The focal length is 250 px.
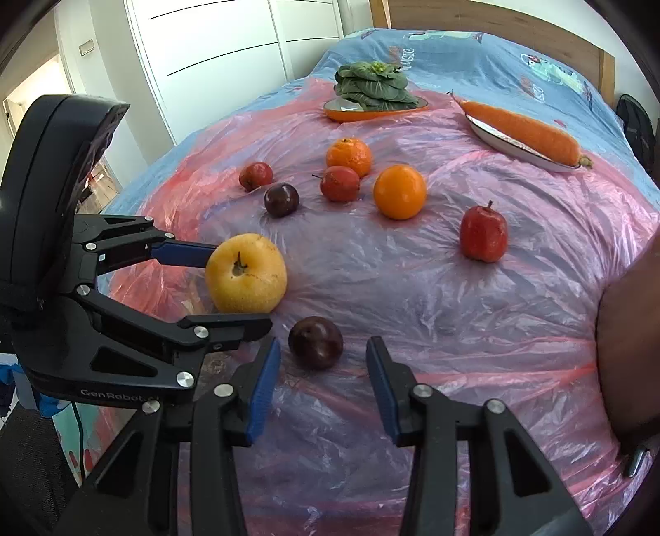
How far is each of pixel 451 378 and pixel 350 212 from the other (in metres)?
0.14

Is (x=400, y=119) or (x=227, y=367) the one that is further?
(x=400, y=119)

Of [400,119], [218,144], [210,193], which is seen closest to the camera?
[210,193]

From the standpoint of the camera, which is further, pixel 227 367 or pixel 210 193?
pixel 210 193

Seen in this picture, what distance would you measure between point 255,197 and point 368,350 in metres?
0.18

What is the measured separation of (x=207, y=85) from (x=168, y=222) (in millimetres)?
939

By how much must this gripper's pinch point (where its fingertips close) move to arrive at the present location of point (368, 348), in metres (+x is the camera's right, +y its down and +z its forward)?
(0.019, -0.005, -0.022)

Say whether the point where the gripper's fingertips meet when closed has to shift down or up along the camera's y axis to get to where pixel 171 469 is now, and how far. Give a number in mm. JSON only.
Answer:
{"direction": "down", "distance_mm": 23}

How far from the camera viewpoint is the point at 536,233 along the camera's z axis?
0.440 feet

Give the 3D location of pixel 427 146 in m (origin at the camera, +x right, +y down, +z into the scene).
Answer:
(0.114, -0.141, 0.232)

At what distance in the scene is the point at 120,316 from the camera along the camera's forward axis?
8.1 centimetres

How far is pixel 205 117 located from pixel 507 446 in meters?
1.16

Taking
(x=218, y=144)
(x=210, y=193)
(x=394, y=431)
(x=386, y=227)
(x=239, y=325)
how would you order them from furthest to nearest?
(x=218, y=144) > (x=210, y=193) > (x=386, y=227) > (x=239, y=325) > (x=394, y=431)

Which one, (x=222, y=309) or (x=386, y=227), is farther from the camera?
(x=386, y=227)

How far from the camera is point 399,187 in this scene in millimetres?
164

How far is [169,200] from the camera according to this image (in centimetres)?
23.9

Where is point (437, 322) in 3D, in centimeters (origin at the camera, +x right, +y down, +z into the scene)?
(6.0, 2.3, 12.0)

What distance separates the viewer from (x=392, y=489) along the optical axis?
7.6 centimetres

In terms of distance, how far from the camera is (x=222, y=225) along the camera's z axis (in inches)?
7.94

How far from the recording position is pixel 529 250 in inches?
5.09

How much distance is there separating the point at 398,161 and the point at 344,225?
10.4 cm

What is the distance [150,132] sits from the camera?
810 millimetres

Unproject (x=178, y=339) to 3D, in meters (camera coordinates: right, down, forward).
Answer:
(-0.060, 0.027, 0.092)

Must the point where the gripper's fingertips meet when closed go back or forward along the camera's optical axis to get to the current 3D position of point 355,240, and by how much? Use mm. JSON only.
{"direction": "forward", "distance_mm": 38}

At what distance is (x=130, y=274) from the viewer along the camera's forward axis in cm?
18.6

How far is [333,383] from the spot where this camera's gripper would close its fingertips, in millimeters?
22
